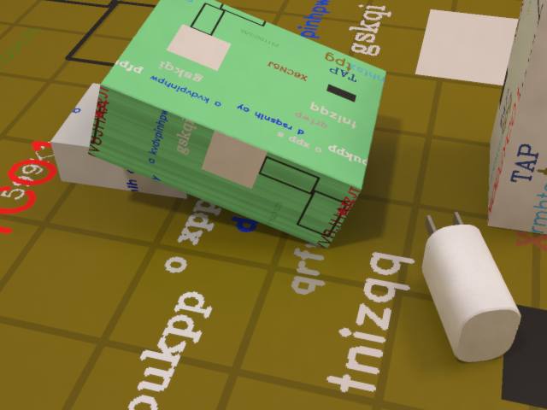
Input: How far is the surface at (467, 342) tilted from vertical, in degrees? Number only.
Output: 0
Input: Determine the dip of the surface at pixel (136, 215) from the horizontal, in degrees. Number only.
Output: 0
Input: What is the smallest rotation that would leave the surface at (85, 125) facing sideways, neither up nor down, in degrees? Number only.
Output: 90
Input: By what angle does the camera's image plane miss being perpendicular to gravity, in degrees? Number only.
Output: 47
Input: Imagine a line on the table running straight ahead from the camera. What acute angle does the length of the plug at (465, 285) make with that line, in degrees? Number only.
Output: 7
